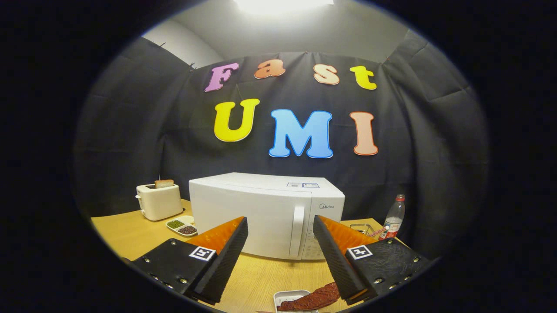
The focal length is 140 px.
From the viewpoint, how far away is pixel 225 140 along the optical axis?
0.783m

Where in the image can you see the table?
(126, 230)

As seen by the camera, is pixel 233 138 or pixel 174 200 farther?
pixel 233 138

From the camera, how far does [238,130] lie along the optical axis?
2.561 ft

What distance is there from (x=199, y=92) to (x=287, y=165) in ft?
3.132

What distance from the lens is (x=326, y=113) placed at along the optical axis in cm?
72.9

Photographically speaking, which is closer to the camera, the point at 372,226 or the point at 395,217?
the point at 395,217

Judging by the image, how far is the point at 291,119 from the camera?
0.744 meters

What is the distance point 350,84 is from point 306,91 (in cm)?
33.2

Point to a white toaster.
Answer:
(159,200)

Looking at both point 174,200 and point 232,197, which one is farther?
point 174,200

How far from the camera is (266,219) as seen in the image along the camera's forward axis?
0.286m

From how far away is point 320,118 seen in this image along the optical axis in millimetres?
729

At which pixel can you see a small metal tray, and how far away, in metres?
[362,227], 0.365 metres

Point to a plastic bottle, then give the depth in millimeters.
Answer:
(394, 217), 287 millimeters

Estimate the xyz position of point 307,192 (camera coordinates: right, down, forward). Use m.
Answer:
(0.051, 0.075, 0.293)

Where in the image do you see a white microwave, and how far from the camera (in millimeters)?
(266, 213), 286 millimeters

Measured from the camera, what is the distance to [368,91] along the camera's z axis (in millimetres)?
730

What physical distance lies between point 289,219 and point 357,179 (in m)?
0.543

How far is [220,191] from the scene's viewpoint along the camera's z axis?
0.988ft

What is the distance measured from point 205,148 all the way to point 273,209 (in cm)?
71.6

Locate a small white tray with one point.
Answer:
(289,296)

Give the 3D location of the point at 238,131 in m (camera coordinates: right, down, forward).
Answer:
(-0.255, -0.200, 0.780)
